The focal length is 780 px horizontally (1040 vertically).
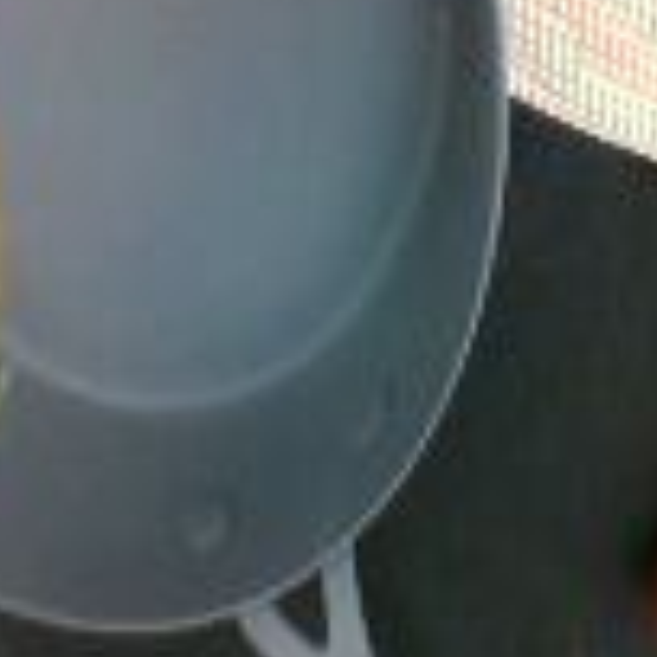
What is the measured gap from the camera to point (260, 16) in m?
0.132

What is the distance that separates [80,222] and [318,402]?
0.165ft

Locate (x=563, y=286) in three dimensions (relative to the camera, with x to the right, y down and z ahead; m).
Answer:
(0.046, -0.006, 0.151)

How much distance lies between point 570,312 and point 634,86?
1.38 inches

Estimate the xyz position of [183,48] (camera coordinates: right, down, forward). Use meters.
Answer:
(-0.025, -0.036, 0.135)

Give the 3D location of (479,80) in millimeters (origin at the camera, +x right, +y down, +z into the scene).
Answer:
(23, -28, 116)

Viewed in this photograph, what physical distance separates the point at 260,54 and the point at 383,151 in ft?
0.080

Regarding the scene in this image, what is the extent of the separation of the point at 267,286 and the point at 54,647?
0.281ft

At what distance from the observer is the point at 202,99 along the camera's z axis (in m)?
0.138

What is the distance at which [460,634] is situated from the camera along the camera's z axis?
18.2 centimetres

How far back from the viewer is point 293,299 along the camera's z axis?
15.0 centimetres

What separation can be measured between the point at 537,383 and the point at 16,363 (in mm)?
103

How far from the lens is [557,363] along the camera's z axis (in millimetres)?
157

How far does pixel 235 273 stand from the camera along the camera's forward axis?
5.87 inches

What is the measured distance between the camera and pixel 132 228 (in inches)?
5.78

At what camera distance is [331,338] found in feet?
0.484

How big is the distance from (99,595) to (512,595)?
90mm

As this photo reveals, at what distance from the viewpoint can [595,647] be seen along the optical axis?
0.604 ft
